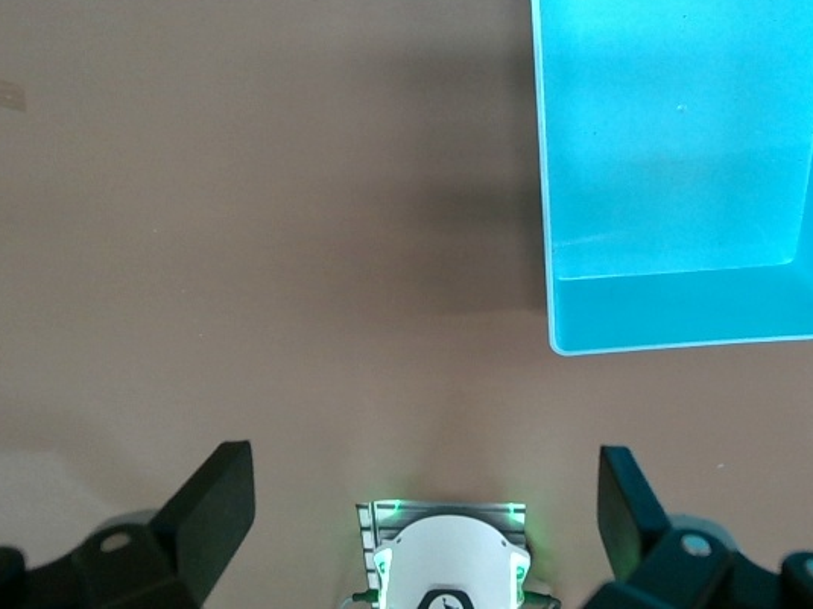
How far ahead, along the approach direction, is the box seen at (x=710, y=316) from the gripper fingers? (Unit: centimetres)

30.3 cm.

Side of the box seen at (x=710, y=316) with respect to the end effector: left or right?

Right.

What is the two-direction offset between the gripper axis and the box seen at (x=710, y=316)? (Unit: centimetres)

20.6 cm to the right / 3.2 cm down.

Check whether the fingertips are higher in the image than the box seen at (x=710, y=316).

No.

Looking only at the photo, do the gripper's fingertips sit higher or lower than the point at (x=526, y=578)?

Higher.

